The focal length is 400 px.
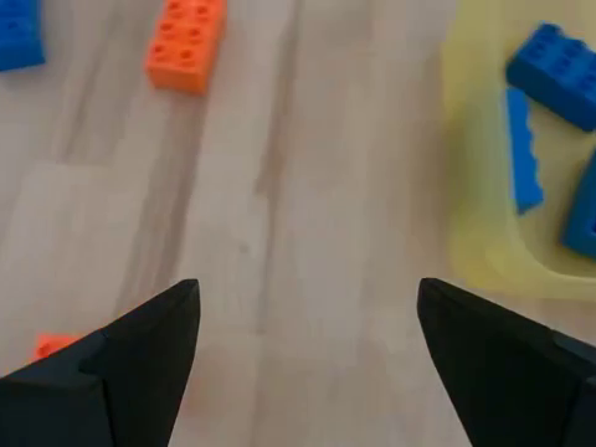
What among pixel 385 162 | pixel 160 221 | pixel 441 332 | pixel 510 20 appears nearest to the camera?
pixel 441 332

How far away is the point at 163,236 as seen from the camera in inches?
8.08

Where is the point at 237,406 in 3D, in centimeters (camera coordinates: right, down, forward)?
(-2.8, 8.4, 18.3)

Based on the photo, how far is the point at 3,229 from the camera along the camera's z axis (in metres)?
0.199

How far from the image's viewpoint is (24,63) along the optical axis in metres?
0.227

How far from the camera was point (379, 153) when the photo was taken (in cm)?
23.2

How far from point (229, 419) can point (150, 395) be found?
0.401 ft

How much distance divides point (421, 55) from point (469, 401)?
22.7 centimetres

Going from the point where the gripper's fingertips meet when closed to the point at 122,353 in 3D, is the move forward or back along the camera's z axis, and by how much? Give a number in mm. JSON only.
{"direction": "back", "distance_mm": 46}

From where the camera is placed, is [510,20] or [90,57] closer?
[90,57]

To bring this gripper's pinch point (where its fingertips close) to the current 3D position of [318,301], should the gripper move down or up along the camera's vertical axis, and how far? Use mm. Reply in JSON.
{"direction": "down", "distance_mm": 20}

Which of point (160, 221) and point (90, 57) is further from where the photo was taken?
point (90, 57)

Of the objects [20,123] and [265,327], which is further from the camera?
[20,123]

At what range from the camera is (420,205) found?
22.4cm

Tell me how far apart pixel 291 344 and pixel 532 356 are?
0.137 meters

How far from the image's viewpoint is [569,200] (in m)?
0.231

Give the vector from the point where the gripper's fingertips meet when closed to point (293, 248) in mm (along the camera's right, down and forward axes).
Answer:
(-5, -6, 100)

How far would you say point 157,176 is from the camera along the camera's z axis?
0.216m

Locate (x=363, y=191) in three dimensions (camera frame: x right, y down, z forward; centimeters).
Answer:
(3.5, -1.7, 22.3)

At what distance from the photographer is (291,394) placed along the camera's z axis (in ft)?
0.612

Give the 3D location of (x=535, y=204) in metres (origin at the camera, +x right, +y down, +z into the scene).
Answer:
(0.110, -0.009, 0.195)

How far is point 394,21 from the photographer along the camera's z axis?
26.4cm

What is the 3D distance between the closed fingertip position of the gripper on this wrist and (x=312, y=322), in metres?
0.093

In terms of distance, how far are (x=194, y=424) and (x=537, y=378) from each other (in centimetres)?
15.5

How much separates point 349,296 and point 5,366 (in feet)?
0.554

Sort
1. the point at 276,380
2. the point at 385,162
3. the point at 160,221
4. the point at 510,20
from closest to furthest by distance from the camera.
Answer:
the point at 276,380 < the point at 160,221 < the point at 385,162 < the point at 510,20

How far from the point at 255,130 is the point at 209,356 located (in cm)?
12.5
